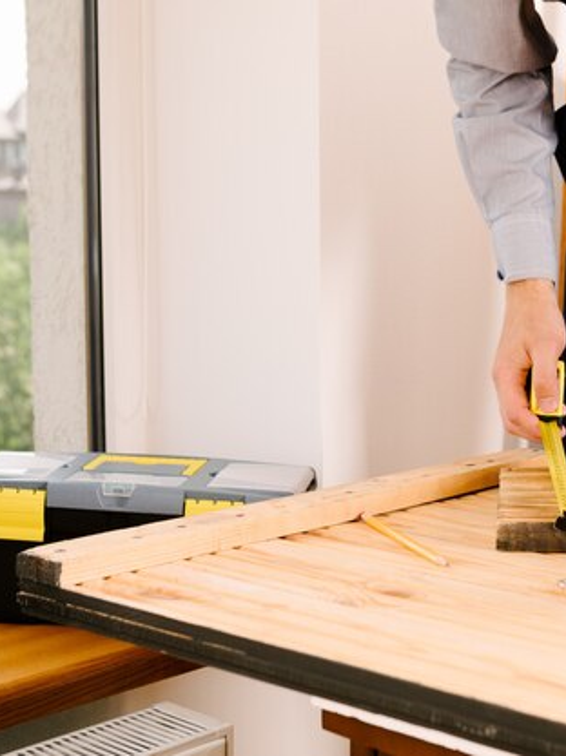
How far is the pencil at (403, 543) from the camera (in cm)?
101.6
